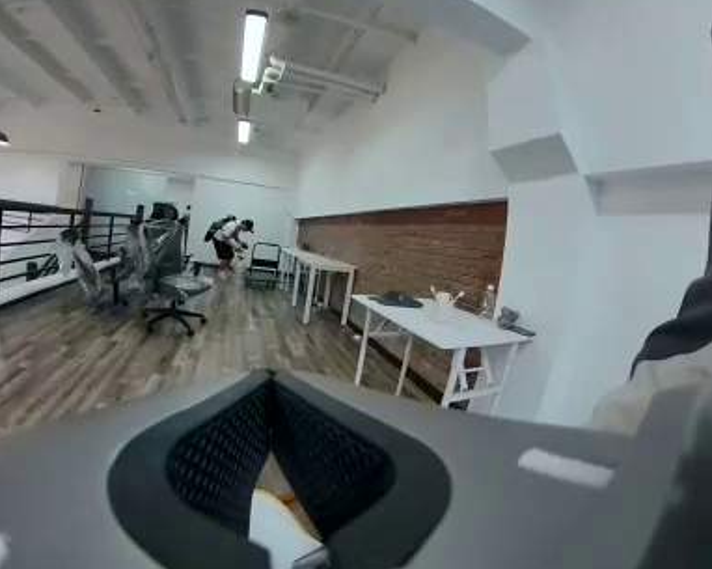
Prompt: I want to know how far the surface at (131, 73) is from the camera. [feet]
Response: 9.1

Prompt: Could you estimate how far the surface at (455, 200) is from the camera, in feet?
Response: 6.2

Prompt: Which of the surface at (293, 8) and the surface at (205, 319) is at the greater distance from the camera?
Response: surface at (205, 319)

